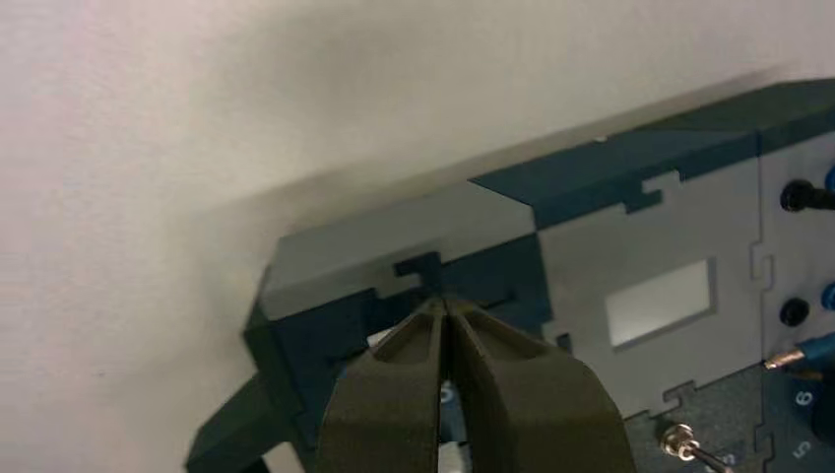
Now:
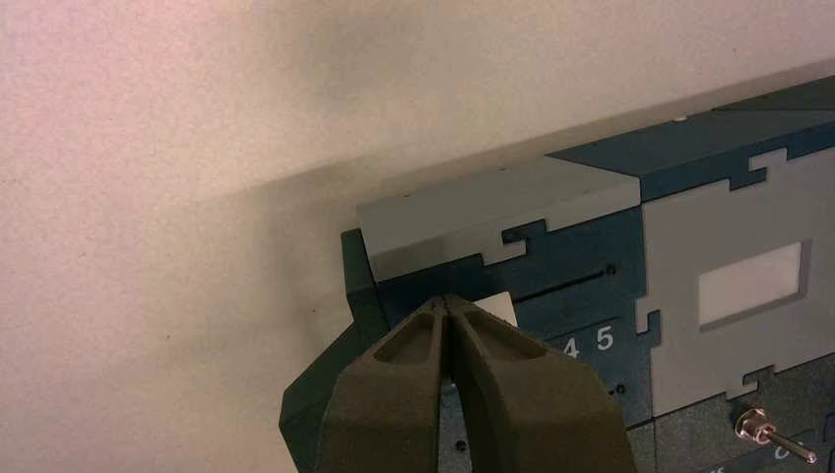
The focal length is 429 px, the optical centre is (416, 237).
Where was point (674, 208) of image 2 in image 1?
[571, 233]
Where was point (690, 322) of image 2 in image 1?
[602, 343]
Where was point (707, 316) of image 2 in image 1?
[619, 337]
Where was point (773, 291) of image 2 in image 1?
[684, 308]
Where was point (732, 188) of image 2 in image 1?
[628, 211]
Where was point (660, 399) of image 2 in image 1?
hidden
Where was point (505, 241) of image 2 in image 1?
[398, 274]
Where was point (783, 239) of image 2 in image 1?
[687, 258]
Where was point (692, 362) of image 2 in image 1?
[609, 382]
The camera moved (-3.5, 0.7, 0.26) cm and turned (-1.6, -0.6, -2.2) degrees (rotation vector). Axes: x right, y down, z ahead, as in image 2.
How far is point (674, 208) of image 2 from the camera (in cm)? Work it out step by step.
Same point in image 1: (571, 233)
Lens distortion: small
With the camera's turn undone = (571, 233) rotated by (1.6, 0.6, 2.2) degrees = (576, 227)
Disparity in x = 576 - 674 = -98 px
Pixels from centre = 576 - 416 = 160 px
Depth = (focal length * move right - pixels from centre * move ahead) / disparity = (429 * (-3.5) - 160 * 0.26) / (-98) = (-1501.5 - 41.6) / (-98) = -1543.1 / (-98) = 15.7 cm
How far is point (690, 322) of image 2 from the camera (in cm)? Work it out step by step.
Same point in image 1: (602, 343)
Lens distortion: small
With the camera's turn undone = (602, 343) rotated by (1.6, 0.6, 2.2) degrees = (602, 338)
Disparity in x = 602 - 690 = -88 px
Pixels from centre = 602 - 416 = 186 px
Depth = (focal length * move right - pixels from centre * move ahead) / disparity = (429 * (-3.5) - 186 * 0.26) / (-88) = (-1501.5 - 48.36) / (-88) = -1549.86 / (-88) = 17.6 cm
